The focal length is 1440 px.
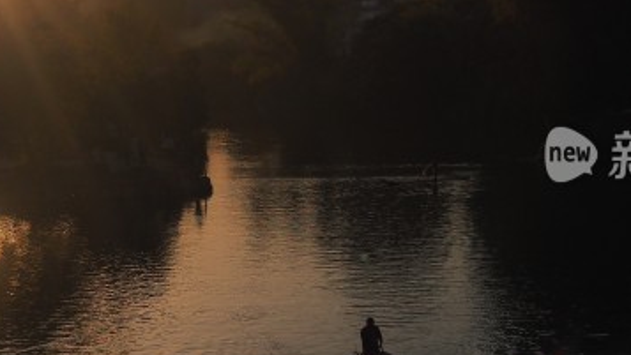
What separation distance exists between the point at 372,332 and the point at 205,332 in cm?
1130

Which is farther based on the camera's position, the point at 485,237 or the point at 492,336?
the point at 485,237

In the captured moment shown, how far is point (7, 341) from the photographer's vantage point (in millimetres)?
50077

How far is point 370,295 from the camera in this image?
58568mm

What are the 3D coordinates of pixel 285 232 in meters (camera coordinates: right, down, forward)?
(-1.66, 3.01, 79.22)

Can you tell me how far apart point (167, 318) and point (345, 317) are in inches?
264

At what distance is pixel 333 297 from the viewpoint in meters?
58.4

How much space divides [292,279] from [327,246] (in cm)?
1046

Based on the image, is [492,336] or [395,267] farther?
[395,267]

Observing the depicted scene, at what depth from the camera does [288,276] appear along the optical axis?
64.1 m

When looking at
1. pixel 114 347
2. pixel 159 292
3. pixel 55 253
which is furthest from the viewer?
pixel 55 253

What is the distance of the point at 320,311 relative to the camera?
5539 cm

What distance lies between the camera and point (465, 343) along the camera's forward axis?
1959 inches

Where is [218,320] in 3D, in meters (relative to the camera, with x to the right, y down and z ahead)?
(-3.63, 5.34, 53.72)

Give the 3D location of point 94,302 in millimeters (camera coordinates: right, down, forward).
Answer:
(-8880, 5052, 57661)

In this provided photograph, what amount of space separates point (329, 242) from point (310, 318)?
20828 mm

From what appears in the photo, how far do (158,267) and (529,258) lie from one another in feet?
58.8

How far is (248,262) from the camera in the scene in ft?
225

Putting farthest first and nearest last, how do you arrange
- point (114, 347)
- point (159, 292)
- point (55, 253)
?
point (55, 253) → point (159, 292) → point (114, 347)

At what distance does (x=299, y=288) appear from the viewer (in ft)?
199

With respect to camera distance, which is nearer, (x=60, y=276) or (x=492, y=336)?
(x=492, y=336)

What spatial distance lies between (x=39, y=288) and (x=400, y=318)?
54.2ft

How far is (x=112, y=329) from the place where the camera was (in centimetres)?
5203
